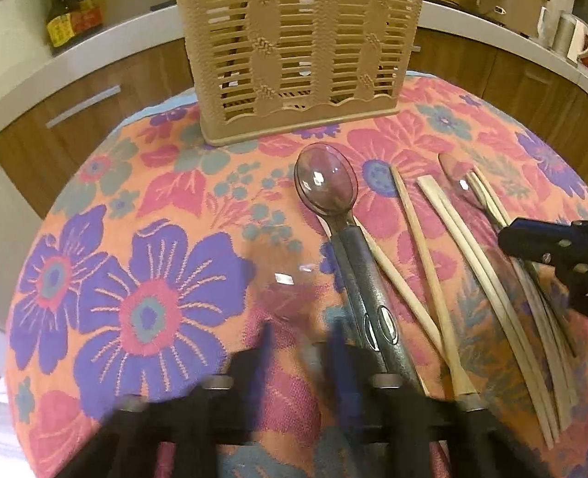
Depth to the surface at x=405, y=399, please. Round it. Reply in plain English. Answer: The surface at x=405, y=399 lies at roughly 6 centimetres from the camera.
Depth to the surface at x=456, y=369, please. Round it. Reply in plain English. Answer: The surface at x=456, y=369 lies at roughly 11 centimetres from the camera.
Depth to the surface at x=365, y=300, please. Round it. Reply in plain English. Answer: The surface at x=365, y=300 lies at roughly 13 centimetres from the camera.
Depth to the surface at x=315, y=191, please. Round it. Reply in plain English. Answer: The surface at x=315, y=191 lies at roughly 16 centimetres from the camera.
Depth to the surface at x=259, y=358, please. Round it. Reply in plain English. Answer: The surface at x=259, y=358 lies at roughly 9 centimetres from the camera.
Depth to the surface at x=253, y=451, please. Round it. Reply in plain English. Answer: The surface at x=253, y=451 lies at roughly 10 centimetres from the camera.
